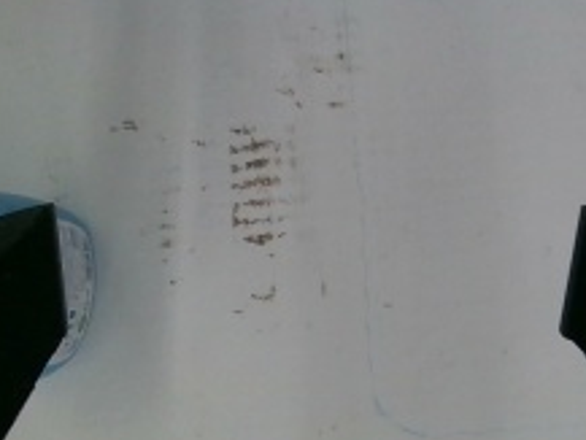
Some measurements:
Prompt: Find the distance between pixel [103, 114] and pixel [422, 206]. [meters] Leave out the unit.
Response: 0.199

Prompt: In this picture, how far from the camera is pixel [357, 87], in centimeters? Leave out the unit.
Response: 36.3

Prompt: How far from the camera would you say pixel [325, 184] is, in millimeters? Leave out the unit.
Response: 354

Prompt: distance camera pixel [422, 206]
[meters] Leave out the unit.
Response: 0.359

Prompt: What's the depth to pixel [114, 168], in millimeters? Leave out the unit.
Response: 342

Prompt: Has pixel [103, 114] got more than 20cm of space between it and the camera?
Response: yes

